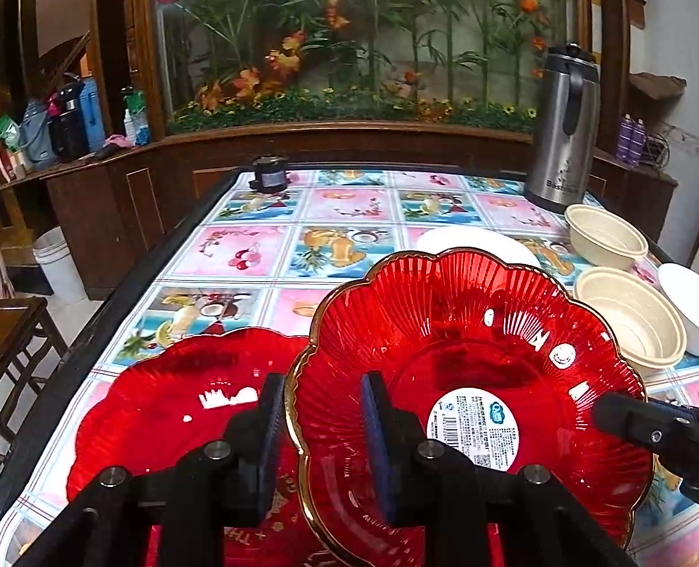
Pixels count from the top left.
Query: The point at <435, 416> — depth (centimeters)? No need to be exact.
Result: 14cm.
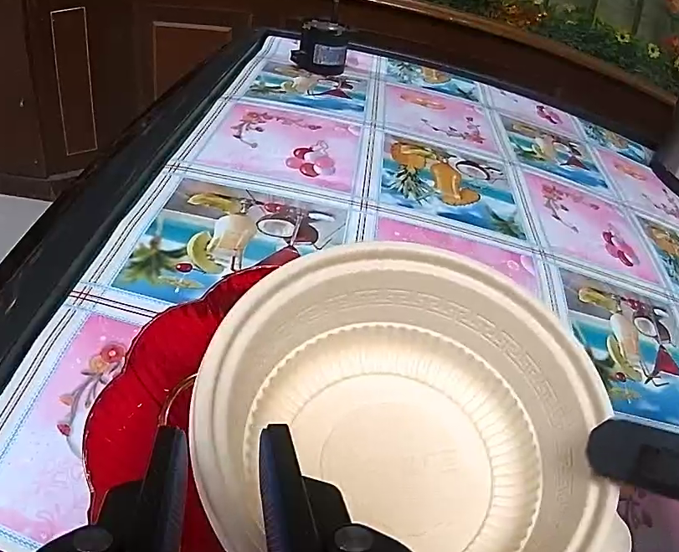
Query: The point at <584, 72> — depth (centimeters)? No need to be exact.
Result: 126cm.
